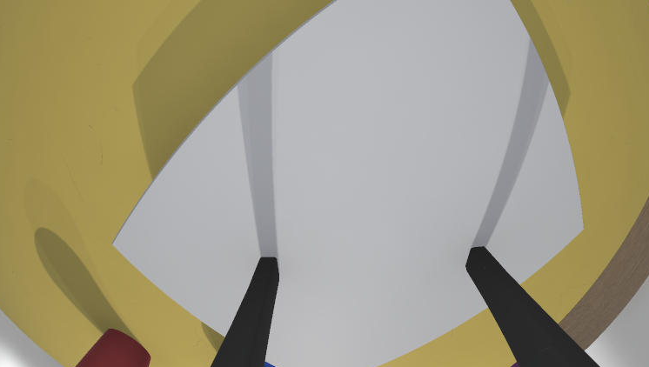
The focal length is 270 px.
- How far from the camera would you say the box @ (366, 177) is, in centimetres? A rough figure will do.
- 8 centimetres
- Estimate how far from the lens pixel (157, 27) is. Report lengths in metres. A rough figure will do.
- 0.10 metres
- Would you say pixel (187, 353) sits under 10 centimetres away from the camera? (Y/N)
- N
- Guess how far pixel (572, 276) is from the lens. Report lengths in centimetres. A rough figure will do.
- 18 centimetres
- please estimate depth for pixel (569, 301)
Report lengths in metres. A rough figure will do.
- 0.19 metres
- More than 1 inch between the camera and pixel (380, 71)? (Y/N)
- Y
